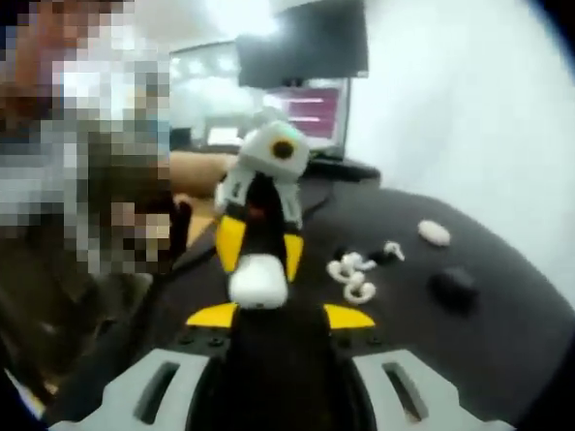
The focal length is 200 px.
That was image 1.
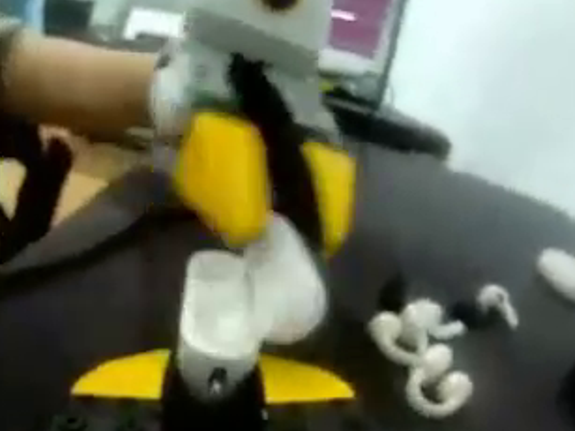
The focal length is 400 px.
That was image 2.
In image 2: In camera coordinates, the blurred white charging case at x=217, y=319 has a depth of 0.103m.
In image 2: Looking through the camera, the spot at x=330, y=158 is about 0.162m away.
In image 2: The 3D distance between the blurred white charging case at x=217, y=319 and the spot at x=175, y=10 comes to 2.516m.
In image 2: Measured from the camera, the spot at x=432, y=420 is 0.126m away.
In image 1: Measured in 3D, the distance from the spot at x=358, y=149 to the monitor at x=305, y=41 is 1.350m.
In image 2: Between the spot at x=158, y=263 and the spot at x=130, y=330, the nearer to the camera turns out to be the spot at x=130, y=330.
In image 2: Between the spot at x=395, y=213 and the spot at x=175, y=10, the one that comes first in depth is the spot at x=395, y=213.
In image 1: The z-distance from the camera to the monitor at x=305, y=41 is 0.564m.
